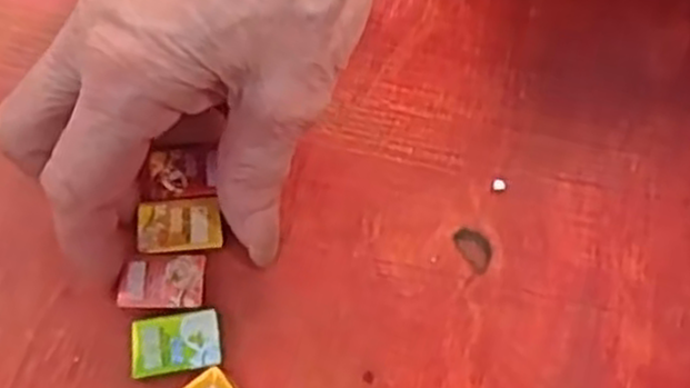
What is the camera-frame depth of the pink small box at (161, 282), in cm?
24.7
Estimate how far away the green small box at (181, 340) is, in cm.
24.3
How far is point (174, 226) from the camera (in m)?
0.25
